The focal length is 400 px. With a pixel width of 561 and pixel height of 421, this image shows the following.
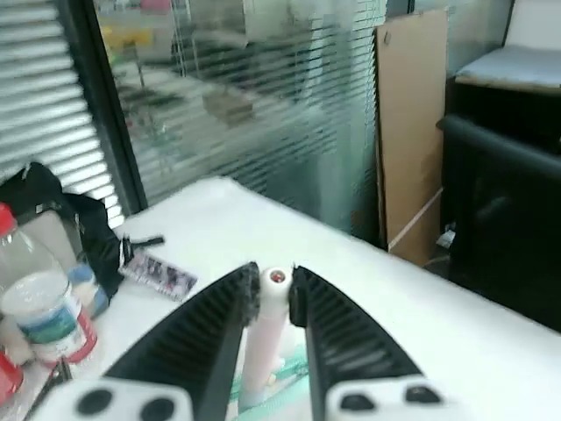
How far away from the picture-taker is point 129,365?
87 mm

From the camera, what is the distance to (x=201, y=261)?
0.630m

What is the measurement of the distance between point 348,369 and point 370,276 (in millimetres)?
511

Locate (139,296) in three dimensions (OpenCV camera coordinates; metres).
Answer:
(-0.195, 0.131, 0.573)

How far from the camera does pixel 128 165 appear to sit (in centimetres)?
74.6

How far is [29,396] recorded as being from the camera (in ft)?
1.399

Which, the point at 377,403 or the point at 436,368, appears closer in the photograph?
the point at 377,403

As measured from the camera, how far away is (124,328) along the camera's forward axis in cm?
52.4

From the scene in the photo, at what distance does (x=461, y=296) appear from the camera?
54.1cm

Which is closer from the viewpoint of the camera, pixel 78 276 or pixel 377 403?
pixel 377 403

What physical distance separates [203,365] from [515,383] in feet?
1.537

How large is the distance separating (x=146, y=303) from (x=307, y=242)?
26.3cm

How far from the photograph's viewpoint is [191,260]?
63.4 centimetres

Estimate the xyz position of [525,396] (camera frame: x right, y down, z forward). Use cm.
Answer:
(26.3, 20.2, 41.7)

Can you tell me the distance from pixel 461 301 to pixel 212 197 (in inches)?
18.83

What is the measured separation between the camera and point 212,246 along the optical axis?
2.171 ft

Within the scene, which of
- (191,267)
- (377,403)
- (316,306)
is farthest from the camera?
(191,267)

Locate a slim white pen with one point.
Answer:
(263, 352)
